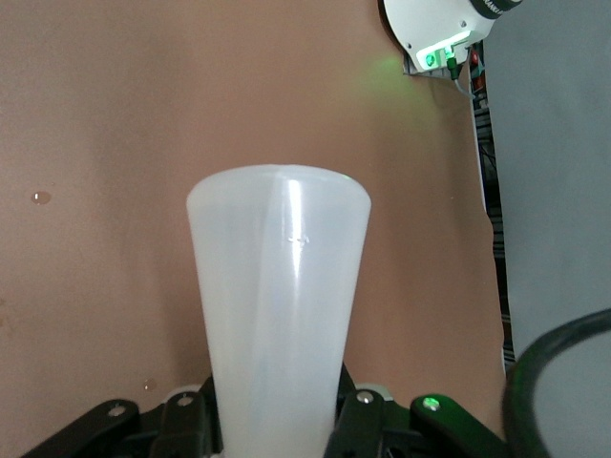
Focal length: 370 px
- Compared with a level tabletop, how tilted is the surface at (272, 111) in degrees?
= 0
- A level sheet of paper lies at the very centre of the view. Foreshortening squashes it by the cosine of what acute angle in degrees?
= 39
